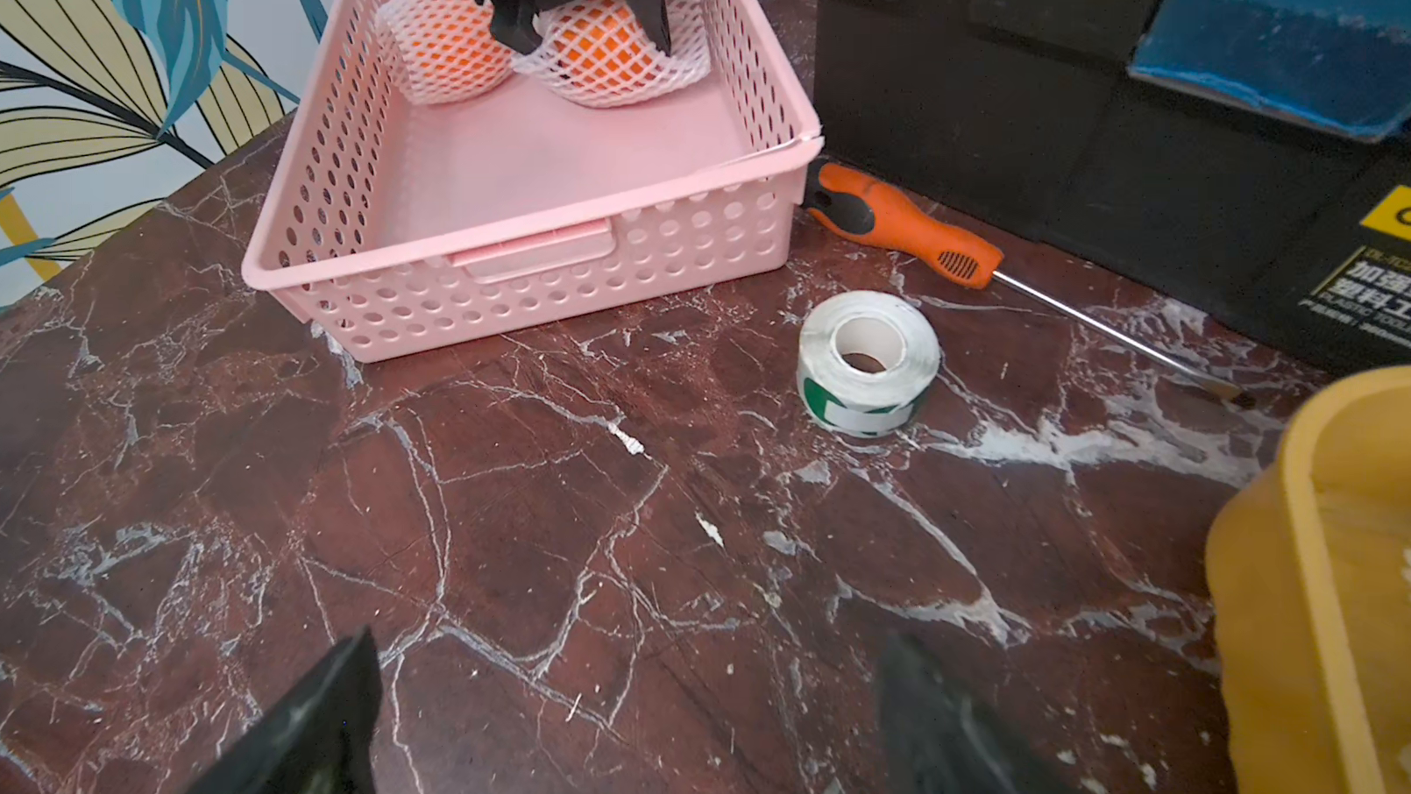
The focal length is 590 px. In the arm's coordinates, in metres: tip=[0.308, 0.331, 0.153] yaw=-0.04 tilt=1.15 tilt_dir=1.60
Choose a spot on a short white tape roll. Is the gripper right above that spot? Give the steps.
Short white tape roll: at (868, 325)
Going straight down, the gripper lands at: (687, 758)
Error right in the image ≈ 0.088 m
Error up in the image ≈ 0.141 m
Image right, in the arm's axes = (cos(yaw), sin(yaw)) = (cos(-0.04), sin(-0.04)) = (0.999, -0.040)
Image up, in the arm's axes = (-sin(yaw), cos(yaw)) = (0.040, 0.999)
Move = error right × image right + error up × image up = 0.088 × (0.999, -0.040) + 0.141 × (0.040, 0.999) = (0.094, 0.137) m
Goal = tip + move = (0.308, 0.331) + (0.094, 0.137) = (0.402, 0.468) m
Distance to move = √(0.094² + 0.137²) = 0.166 m
Lined up (within 0.02 m)? 0.166 ≥ 0.02, so no
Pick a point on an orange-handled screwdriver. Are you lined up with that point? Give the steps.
Orange-handled screwdriver: at (856, 205)
Going straight down, the gripper lands at: (687, 758)
Error right in the image ≈ 0.098 m
Error up in the image ≈ 0.206 m
Image right, in the arm's axes = (cos(yaw), sin(yaw)) = (cos(-0.04), sin(-0.04)) = (0.999, -0.040)
Image up, in the arm's axes = (-sin(yaw), cos(yaw)) = (0.040, 0.999)
Move = error right × image right + error up × image up = 0.098 × (0.999, -0.040) + 0.206 × (0.040, 0.999) = (0.106, 0.202) m
Goal = tip + move = (0.308, 0.331) + (0.106, 0.202) = (0.414, 0.533) m
Distance to move = √(0.106² + 0.202²) = 0.228 m
Lined up (within 0.02 m)? 0.228 ≥ 0.02, so no
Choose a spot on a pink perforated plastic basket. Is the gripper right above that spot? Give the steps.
Pink perforated plastic basket: at (412, 216)
Going straight down, the gripper lands at: (687, 758)
Error right in the image ≈ -0.162 m
Error up in the image ≈ 0.274 m
Image right, in the arm's axes = (cos(yaw), sin(yaw)) = (cos(-0.04), sin(-0.04)) = (0.999, -0.040)
Image up, in the arm's axes = (-sin(yaw), cos(yaw)) = (0.040, 0.999)
Move = error right × image right + error up × image up = -0.162 × (0.999, -0.040) + 0.274 × (0.040, 0.999) = (-0.151, 0.280) m
Goal = tip + move = (0.308, 0.331) + (-0.151, 0.280) = (0.157, 0.611) m
Distance to move = √((-0.151)² + 0.280²) = 0.318 m
Lined up (within 0.02 m)? 0.318 ≥ 0.02, so no
